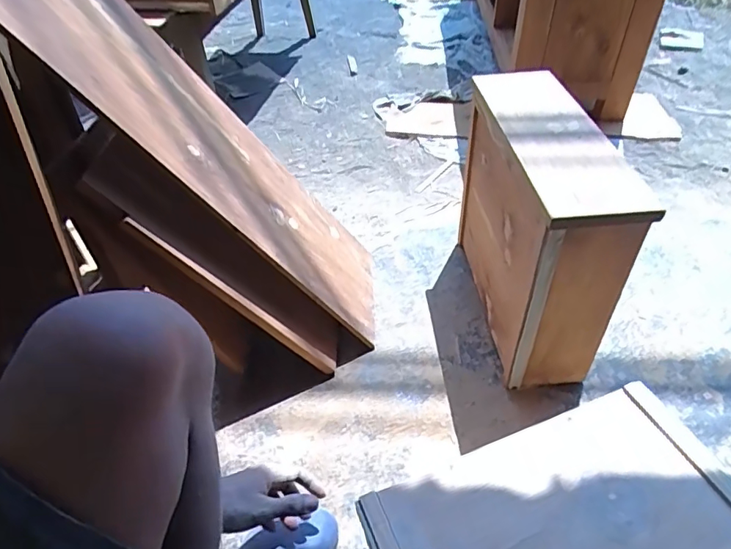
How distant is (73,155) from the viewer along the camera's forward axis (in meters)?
0.684

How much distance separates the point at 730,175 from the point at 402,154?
2.941 feet

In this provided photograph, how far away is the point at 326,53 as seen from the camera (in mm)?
1986

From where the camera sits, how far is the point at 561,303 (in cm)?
70.4

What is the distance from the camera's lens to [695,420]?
78.5 centimetres

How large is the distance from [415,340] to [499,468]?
344mm

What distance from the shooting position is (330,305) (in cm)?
85.1

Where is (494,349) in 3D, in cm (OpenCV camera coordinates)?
(22.7, 13.3, 90.1)

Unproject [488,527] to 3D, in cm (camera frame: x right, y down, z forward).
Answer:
(13.3, 27.5, 55.5)

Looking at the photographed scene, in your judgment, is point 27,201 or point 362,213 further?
point 362,213

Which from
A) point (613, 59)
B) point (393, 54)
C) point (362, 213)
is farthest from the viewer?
point (393, 54)

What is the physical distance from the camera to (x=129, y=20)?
0.740 m

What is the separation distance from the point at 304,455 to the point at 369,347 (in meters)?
0.218

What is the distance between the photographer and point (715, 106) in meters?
1.644

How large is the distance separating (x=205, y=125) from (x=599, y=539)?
0.747 m

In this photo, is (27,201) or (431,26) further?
(431,26)

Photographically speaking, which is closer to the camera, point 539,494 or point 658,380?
point 539,494

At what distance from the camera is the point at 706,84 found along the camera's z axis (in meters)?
1.753

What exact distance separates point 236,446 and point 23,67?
22.79 inches

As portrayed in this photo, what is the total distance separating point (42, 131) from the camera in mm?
663

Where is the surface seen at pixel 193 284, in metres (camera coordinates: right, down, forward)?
(-0.250, 0.014, 0.741)

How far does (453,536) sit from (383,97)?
1427 millimetres

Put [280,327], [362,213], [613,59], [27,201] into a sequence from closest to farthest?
[27,201] → [280,327] → [362,213] → [613,59]
